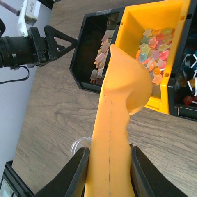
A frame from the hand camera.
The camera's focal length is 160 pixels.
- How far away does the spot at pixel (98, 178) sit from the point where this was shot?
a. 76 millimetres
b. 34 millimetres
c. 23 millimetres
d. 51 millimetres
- a
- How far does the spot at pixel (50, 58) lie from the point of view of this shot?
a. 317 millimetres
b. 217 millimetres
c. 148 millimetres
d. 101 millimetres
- a
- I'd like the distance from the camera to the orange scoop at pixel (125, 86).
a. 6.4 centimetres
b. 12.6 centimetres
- b
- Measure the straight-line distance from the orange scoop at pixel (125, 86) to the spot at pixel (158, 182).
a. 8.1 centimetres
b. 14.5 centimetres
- a
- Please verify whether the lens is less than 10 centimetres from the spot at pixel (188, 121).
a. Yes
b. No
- b
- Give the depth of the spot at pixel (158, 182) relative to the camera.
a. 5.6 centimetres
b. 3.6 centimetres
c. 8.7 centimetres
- a
